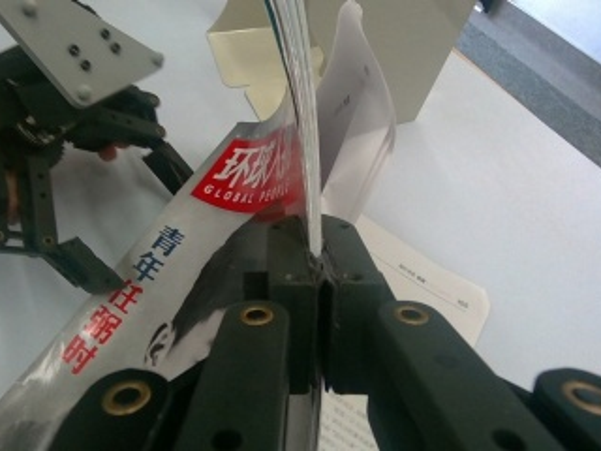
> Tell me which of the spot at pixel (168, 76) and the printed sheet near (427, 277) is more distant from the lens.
The spot at pixel (168, 76) is further away.
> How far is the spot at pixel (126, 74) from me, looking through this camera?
0.190 m, roughly.
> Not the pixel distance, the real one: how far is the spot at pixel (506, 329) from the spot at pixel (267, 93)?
It's about 0.272 m.
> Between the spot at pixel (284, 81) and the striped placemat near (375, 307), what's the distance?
I can't spot any striped placemat.
